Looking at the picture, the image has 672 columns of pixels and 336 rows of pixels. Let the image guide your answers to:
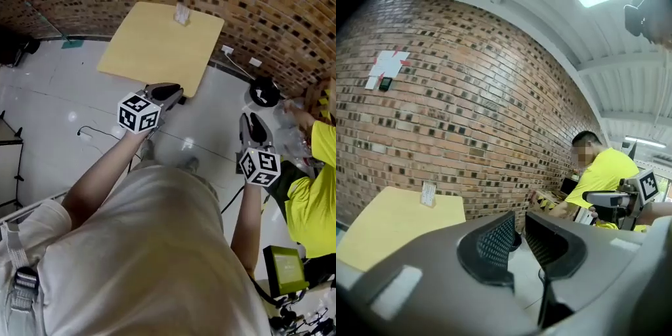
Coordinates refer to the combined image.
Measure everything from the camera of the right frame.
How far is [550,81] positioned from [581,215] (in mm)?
1923

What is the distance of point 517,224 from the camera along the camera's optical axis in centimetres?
120.3

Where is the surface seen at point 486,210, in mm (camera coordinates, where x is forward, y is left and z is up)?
(932, 182, -412)

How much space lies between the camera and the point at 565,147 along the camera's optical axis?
1187mm

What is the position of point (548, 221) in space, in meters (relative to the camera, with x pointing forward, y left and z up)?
(0.071, -0.036, -0.046)

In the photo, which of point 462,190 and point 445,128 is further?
point 462,190

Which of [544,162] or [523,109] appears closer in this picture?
[523,109]

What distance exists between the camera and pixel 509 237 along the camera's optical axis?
0.331ft

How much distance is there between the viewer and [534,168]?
104.2 centimetres

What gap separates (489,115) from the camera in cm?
70.1

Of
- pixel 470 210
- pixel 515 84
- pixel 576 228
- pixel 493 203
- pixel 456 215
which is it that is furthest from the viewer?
pixel 493 203

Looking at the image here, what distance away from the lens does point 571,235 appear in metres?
0.05

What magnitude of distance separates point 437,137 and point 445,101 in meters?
0.25

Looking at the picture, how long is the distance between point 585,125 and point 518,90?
1439 mm

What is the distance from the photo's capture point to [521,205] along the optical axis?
112.7 centimetres

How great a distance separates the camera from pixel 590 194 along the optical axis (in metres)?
0.18

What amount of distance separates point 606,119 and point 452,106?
320.8 cm
